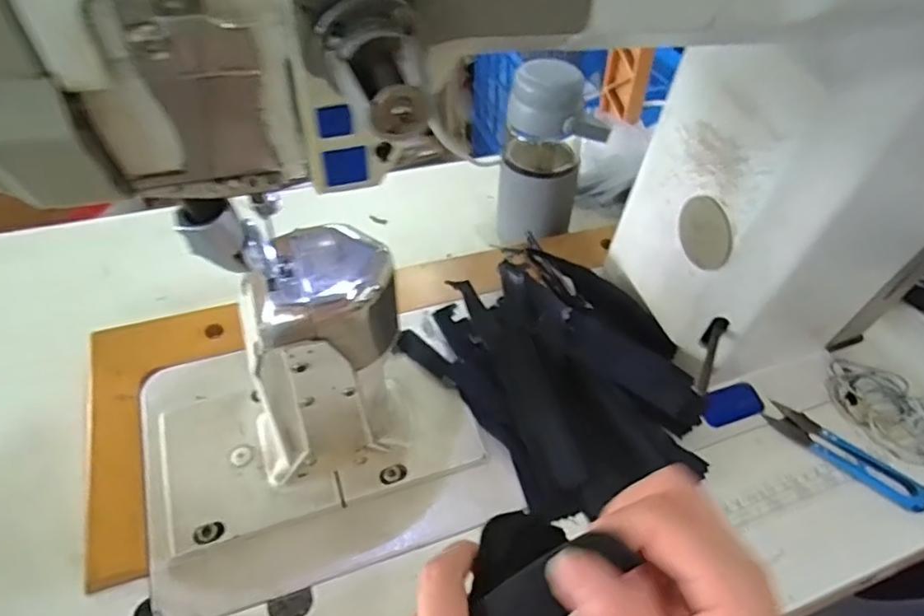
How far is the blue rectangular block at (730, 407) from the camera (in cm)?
47.6
